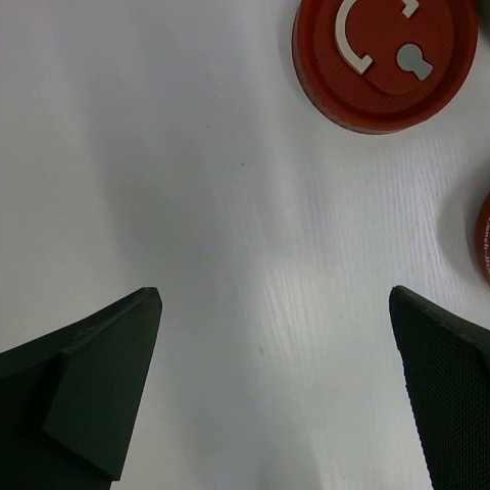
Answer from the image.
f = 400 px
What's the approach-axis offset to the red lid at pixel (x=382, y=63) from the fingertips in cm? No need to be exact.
17
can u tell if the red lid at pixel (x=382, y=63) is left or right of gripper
right
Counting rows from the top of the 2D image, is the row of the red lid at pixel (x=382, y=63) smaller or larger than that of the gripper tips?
smaller
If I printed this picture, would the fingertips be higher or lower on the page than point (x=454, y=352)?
higher
